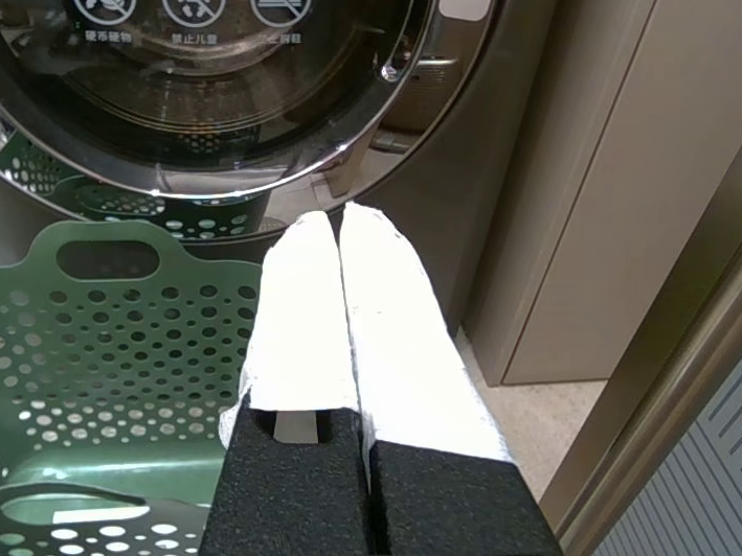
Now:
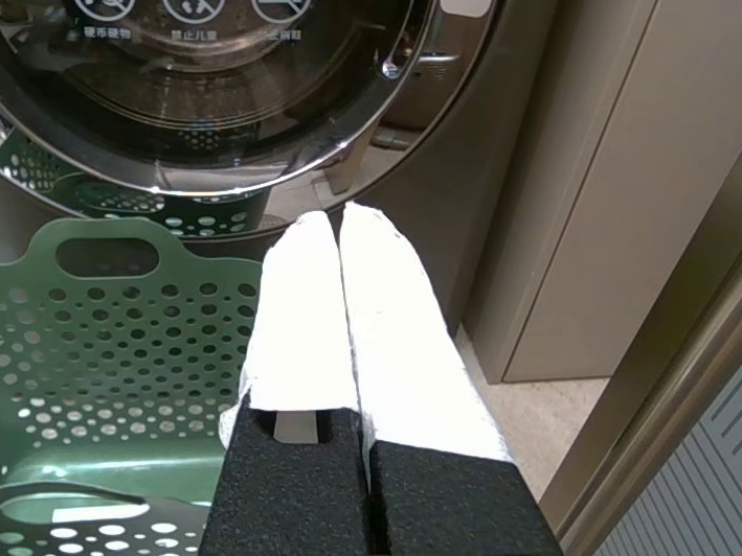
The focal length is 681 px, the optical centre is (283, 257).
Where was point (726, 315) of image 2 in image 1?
[723, 316]
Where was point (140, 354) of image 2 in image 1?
[141, 357]
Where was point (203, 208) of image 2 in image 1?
[203, 211]
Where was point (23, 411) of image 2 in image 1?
[24, 413]
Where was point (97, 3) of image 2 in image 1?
[98, 7]
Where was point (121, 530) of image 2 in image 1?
[122, 531]
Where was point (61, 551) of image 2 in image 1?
[61, 552]
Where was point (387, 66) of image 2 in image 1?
[386, 69]
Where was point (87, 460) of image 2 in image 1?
[87, 462]
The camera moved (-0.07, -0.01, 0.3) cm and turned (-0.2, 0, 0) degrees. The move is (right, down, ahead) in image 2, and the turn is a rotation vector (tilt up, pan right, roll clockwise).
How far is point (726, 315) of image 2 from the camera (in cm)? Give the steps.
In image 1: (723, 316)
Lens distortion: small
With the camera's turn undone = (723, 316) rotated by (0.2, 0, 0) degrees = (723, 314)
Parallax in x = 723 - 726 = -3 px, too small to triangulate
Depth: about 38.4 cm
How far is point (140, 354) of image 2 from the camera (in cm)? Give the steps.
In image 1: (141, 357)
Lens distortion: small
With the camera's turn undone = (141, 357) rotated by (0.2, 0, 0) degrees = (141, 355)
Parallax in x = 141 - 140 = 1 px, too small to triangulate
Depth: about 76.5 cm
